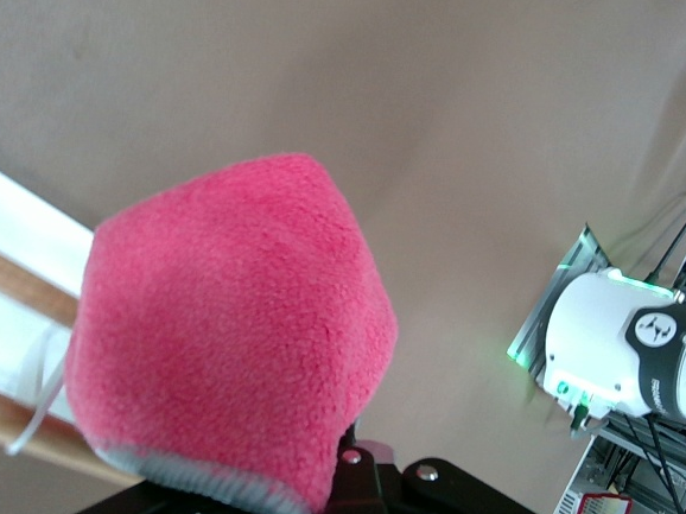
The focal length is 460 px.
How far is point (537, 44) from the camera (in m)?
0.488
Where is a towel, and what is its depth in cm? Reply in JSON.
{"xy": [230, 327], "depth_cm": 11.4}
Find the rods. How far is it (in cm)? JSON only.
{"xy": [23, 284], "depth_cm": 19.6}
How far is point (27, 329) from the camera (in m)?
0.279
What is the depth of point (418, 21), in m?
0.406
